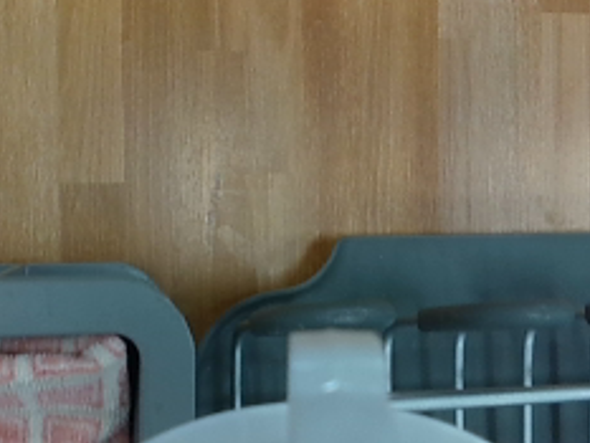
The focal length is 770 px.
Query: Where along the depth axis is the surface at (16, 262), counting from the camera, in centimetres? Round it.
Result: 32
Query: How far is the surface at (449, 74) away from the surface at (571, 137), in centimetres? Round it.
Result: 7
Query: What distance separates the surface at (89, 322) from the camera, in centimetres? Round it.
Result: 22
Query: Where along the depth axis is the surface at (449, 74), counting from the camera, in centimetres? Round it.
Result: 37
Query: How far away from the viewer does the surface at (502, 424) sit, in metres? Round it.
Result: 0.35
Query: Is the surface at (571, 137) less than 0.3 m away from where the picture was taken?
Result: no
